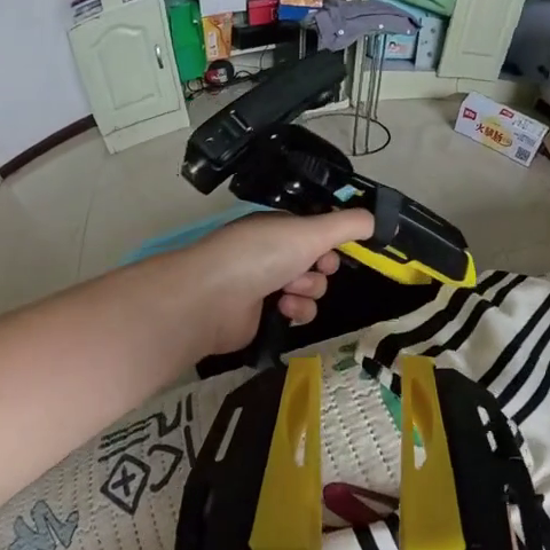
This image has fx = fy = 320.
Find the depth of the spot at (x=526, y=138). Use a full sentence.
Looking through the camera, the spot at (x=526, y=138) is about 1.37 m away.
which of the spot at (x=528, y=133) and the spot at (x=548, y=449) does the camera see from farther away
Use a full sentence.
Depth comparison of the spot at (x=528, y=133) and the spot at (x=548, y=449): the farther is the spot at (x=528, y=133).
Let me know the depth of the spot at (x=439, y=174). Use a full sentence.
In this image, the depth of the spot at (x=439, y=174) is roughly 1.39 m.
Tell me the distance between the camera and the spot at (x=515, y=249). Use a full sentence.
The estimated depth of the spot at (x=515, y=249) from the camera is 1.06 m.
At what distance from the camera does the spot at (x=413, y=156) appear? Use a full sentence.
In camera coordinates, the spot at (x=413, y=156) has a depth of 1.50 m.
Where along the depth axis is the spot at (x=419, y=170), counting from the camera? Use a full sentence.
From where the picture was taken, the spot at (x=419, y=170) is about 1.42 m away.
